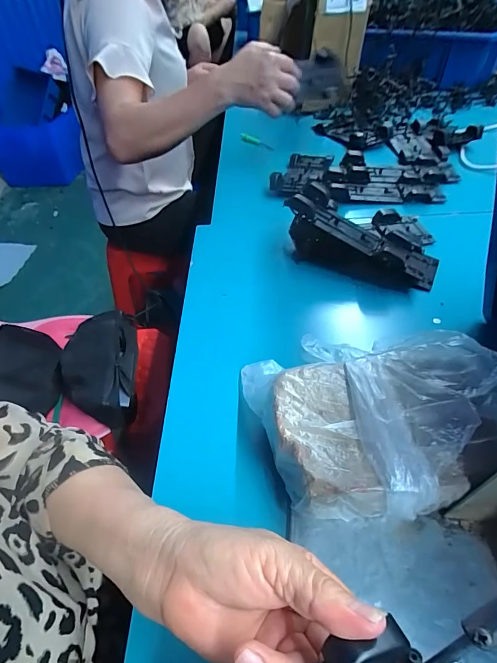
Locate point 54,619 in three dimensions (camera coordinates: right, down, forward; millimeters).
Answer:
(-133, 199, 211)

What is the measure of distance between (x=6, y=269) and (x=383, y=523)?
2.208 metres

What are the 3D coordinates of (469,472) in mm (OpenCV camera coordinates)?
(152, 104, 264)

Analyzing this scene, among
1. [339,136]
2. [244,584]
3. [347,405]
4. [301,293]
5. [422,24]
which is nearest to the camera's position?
[244,584]

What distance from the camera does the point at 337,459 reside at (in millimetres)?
268

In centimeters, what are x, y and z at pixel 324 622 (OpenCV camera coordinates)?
(3.2, 12.6, 14.3)

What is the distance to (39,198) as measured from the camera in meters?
2.428

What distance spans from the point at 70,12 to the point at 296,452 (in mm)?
937

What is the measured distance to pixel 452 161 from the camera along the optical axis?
782mm

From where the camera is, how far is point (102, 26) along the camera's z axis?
77.2 centimetres

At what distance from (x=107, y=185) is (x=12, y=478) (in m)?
0.876

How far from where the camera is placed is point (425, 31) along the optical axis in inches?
44.21

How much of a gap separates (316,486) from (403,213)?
50.4 centimetres

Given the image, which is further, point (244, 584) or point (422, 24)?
point (422, 24)

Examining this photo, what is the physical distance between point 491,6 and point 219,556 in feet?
4.582

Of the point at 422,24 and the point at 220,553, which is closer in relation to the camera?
the point at 220,553

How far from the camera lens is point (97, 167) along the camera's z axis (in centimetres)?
95.2

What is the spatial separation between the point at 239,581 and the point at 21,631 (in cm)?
15.7

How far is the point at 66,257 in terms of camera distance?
1.965m

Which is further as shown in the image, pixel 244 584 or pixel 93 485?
pixel 93 485

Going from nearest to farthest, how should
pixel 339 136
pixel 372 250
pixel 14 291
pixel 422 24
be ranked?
pixel 372 250 → pixel 339 136 → pixel 422 24 → pixel 14 291

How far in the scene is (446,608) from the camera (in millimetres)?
243

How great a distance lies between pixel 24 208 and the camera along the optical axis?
2310 millimetres
